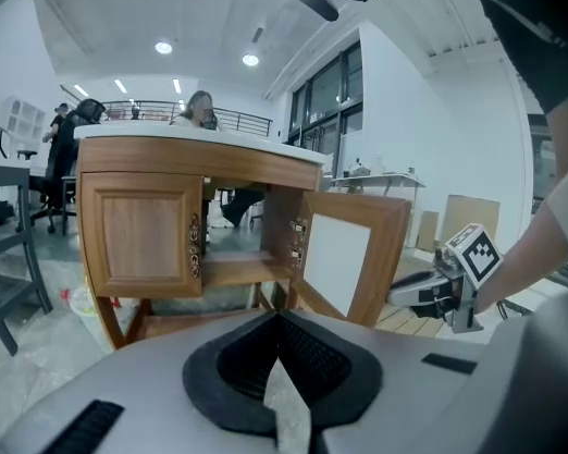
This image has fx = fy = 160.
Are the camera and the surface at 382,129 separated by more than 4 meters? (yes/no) no
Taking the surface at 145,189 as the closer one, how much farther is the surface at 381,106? 1.84 meters
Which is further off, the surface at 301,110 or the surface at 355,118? the surface at 301,110
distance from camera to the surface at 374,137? 2.30 meters
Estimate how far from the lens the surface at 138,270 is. 0.29 meters
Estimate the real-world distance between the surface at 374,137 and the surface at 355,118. 1.12 meters
